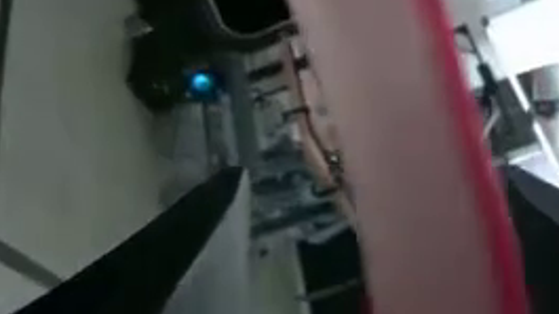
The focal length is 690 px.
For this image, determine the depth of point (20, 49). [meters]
About 2.74 meters
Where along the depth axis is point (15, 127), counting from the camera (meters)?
About 2.55 meters
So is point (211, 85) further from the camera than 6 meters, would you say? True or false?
False
